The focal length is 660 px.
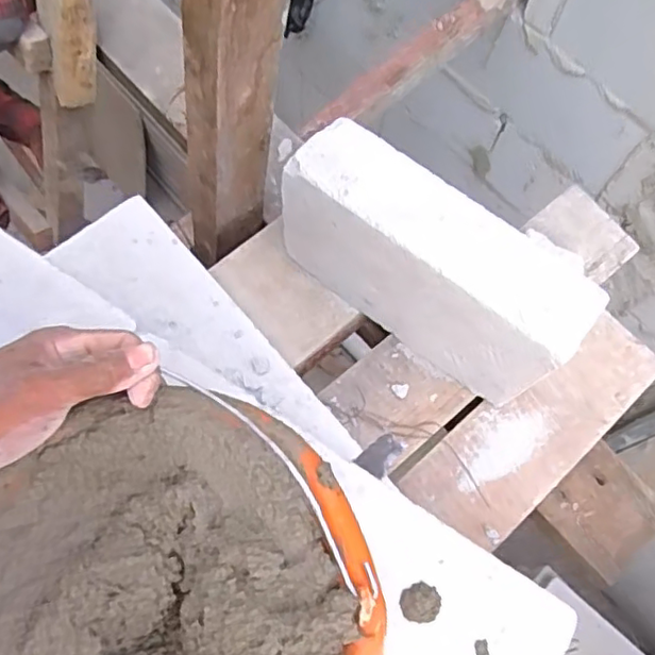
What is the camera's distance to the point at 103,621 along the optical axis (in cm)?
36.1

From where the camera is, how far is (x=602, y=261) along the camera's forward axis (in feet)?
2.572

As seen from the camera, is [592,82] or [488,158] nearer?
[592,82]

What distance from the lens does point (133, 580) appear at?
1.179ft

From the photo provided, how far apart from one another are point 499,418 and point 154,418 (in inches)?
17.69

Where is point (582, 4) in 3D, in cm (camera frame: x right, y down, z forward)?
(39.3, -49.8, 102.4)

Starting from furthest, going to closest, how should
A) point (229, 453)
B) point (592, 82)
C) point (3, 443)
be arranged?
1. point (592, 82)
2. point (229, 453)
3. point (3, 443)

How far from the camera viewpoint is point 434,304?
603 mm

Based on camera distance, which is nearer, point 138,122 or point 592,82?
point 592,82

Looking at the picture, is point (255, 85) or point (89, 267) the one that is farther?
point (89, 267)

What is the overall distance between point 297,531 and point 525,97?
1.090m

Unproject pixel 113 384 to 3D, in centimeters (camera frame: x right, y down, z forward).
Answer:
(-11.8, 3.1, 36.5)

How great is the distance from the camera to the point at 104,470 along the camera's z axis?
0.385m

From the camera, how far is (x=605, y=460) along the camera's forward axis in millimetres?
778

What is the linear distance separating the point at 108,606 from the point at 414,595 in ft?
0.803

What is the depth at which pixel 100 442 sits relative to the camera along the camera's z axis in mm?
384

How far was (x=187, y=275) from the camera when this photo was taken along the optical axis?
2.199 feet

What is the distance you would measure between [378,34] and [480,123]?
0.291 m

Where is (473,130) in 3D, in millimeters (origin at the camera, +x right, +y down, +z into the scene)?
(309, -416, 1399)

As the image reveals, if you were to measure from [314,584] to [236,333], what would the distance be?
0.329m

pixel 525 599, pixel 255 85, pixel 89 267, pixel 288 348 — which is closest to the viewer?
pixel 525 599

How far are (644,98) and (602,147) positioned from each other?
126 mm

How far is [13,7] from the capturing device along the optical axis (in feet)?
2.782
